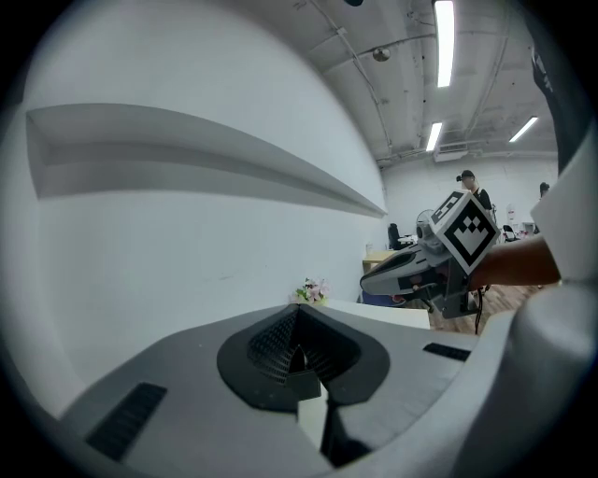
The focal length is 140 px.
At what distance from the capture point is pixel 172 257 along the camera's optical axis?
12.44 inches

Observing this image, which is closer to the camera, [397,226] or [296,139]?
[296,139]

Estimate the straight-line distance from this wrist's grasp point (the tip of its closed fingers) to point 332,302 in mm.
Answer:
715

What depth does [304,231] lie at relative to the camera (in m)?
0.777

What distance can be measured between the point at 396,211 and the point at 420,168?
1495 millimetres

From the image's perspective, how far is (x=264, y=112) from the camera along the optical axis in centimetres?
39.9

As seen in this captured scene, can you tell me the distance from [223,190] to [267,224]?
0.222m

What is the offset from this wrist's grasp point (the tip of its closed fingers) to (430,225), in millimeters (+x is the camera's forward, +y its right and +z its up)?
(41, 170, 69)

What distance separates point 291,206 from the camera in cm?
71.0

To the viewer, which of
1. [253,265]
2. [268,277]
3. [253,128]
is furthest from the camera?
[268,277]

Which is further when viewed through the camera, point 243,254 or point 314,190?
point 314,190

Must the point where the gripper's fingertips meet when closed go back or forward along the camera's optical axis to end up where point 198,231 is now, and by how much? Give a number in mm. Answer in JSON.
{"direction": "forward", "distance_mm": 270}

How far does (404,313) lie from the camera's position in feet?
1.624

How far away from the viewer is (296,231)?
731 mm

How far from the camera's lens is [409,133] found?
2.140 m

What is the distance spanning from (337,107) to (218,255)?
5.816 ft

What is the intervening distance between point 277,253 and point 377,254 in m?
1.656

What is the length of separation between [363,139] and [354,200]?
165.5cm

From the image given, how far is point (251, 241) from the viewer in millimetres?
527

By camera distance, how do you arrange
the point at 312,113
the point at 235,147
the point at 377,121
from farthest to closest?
the point at 377,121
the point at 312,113
the point at 235,147

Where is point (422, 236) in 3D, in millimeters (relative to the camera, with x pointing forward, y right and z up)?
(165, 178, 1)

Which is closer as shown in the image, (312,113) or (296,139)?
(296,139)

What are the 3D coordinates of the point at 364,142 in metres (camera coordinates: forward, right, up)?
(2.166, 1.199, 1.744)

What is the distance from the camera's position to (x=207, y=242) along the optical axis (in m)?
0.401

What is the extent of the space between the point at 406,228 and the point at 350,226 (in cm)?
329.9

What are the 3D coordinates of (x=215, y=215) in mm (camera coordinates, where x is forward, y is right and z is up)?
(425, -278, 73)

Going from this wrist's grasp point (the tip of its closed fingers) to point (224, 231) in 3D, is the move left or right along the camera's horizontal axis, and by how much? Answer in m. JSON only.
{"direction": "left", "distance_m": 0.262}
